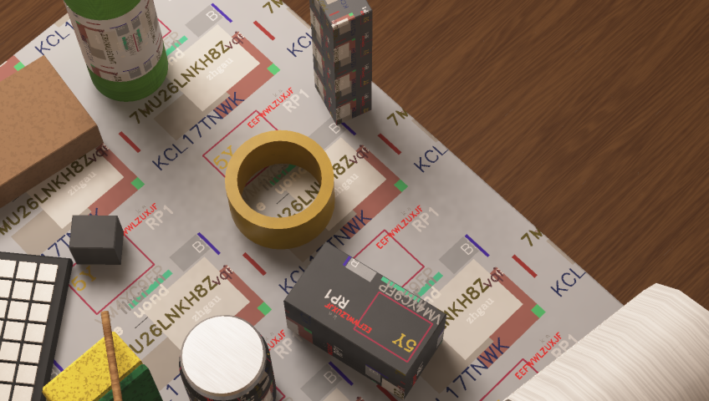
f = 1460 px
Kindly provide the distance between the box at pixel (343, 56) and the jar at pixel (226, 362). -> 0.9 feet.
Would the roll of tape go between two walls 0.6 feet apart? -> Yes.
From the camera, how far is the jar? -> 3.8 feet.
